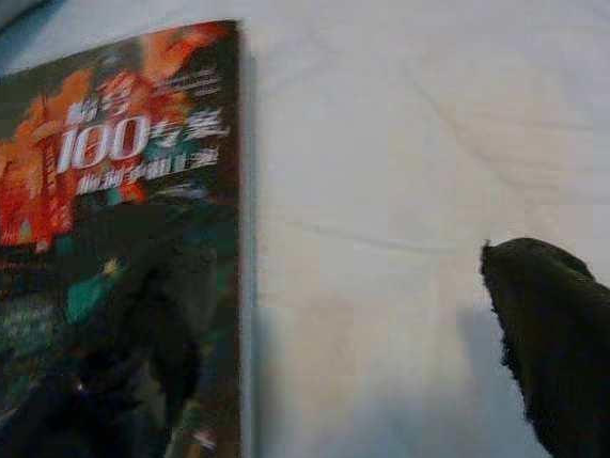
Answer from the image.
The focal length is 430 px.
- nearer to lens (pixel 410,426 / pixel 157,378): pixel 157,378
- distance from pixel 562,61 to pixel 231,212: 176 mm
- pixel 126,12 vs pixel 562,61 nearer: pixel 562,61
